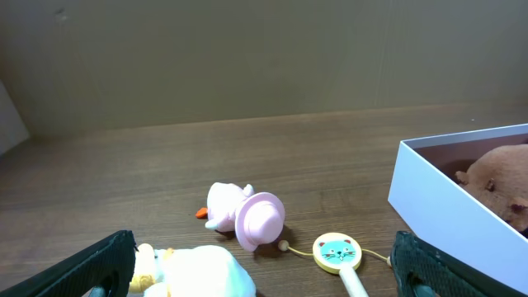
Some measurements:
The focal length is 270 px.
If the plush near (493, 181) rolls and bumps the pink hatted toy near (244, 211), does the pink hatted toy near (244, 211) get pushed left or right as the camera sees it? left
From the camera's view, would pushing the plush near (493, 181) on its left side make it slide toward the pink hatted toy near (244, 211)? no
